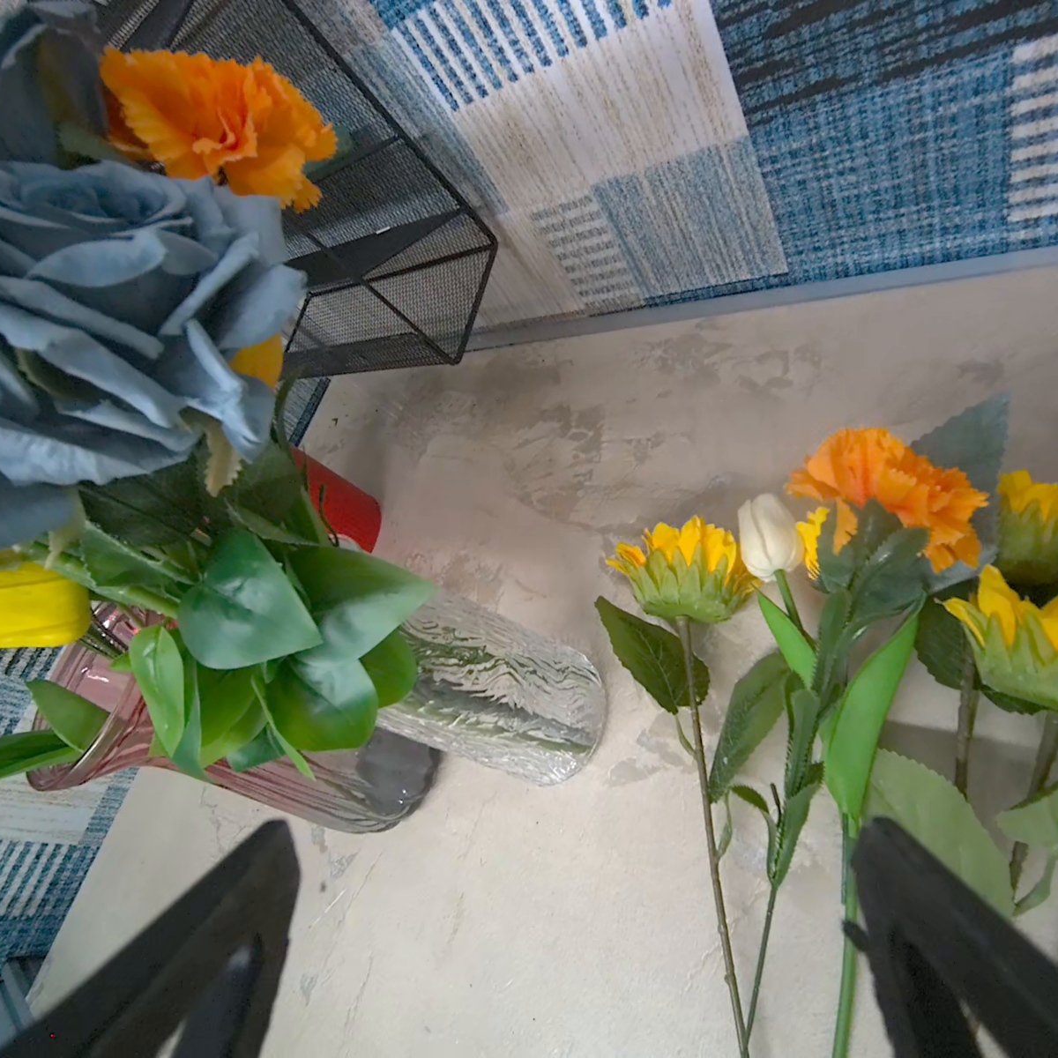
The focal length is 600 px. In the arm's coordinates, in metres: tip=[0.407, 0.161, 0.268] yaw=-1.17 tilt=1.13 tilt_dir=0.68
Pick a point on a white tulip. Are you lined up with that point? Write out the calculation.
White tulip: at (771, 541)
Going straight down, the gripper lands at: (852, 922)
Gap right in the picture ≈ 0.007 m (as if seen from straight overhead; perspective puts the point's pixel left of the landing spot)
Gap up in the picture ≈ 0.161 m
Picture right, in the arm's axes = (cos(yaw), sin(yaw)) = (cos(-1.17), sin(-1.17)) = (0.390, -0.921)
Picture up, in the arm's axes = (-sin(yaw), cos(yaw)) = (0.921, 0.390)
Move = gap right * picture right + gap up * picture up = 0.007 * (0.390, -0.921) + 0.161 * (0.921, 0.390) = (0.151, 0.056) m
Goal = tip + move = (0.407, 0.161) + (0.151, 0.056) = (0.558, 0.217) m
Distance to move = sqrt(0.151^2 + 0.056^2) = 0.161 m
Lined up (within 0.02 m)? 0.161 >= 0.02, so no
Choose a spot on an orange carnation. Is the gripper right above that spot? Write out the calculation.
Orange carnation: at (864, 465)
Going straight down, the gripper lands at: (852, 922)
Gap right in the picture ≈ 0.060 m
Gap up in the picture ≈ 0.147 m
Picture right, in the arm's axes = (cos(yaw), sin(yaw)) = (cos(-1.17), sin(-1.17)) = (0.390, -0.921)
Picture up, in the arm's axes = (-sin(yaw), cos(yaw)) = (0.921, 0.390)
Move = gap right * picture right + gap up * picture up = 0.060 * (0.390, -0.921) + 0.147 * (0.921, 0.390) = (0.159, 0.002) m
Goal = tip + move = (0.407, 0.161) + (0.159, 0.002) = (0.566, 0.163) m
Distance to move = sqrt(0.159^2 + 0.002^2) = 0.159 m
Lined up (within 0.02 m)? 0.159 >= 0.02, so no
